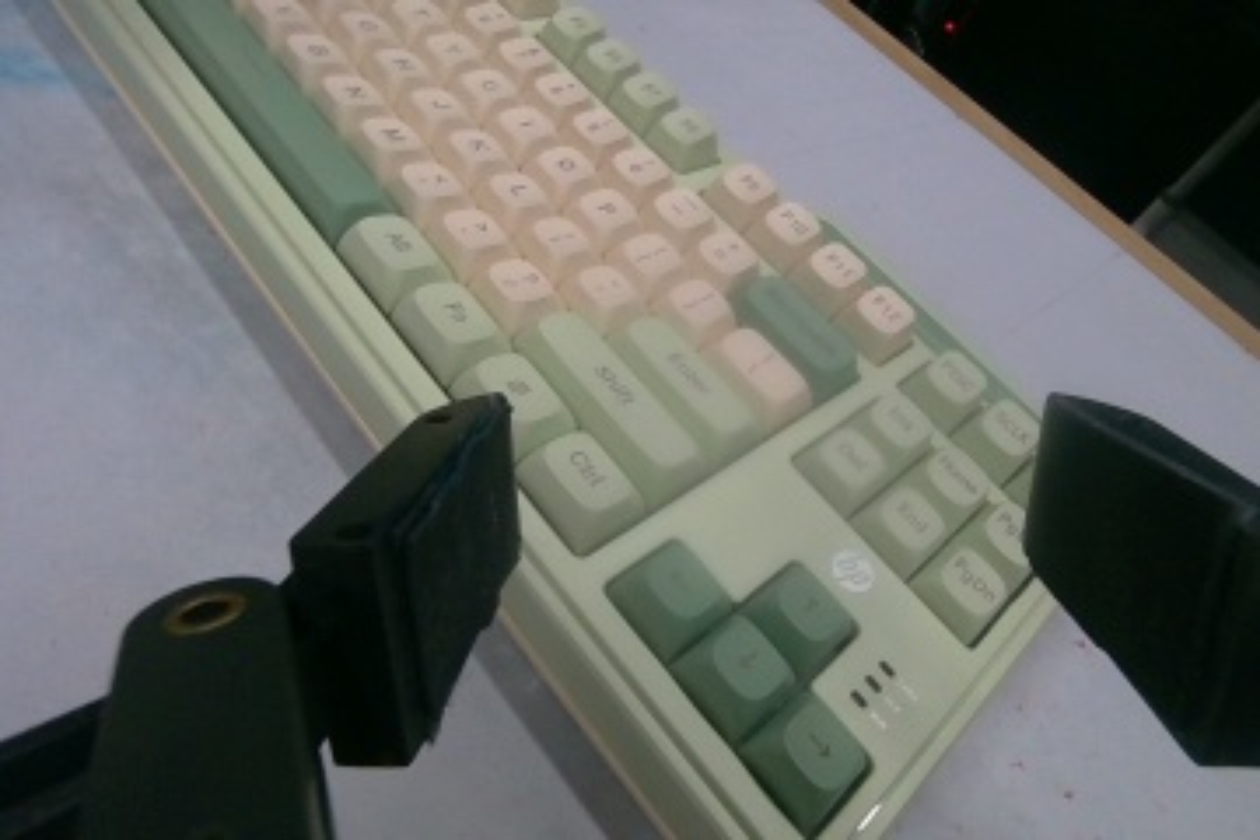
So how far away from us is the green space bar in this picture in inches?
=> approx. 7 in
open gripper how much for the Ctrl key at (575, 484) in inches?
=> approx. 1 in
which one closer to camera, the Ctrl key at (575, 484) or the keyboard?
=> the Ctrl key
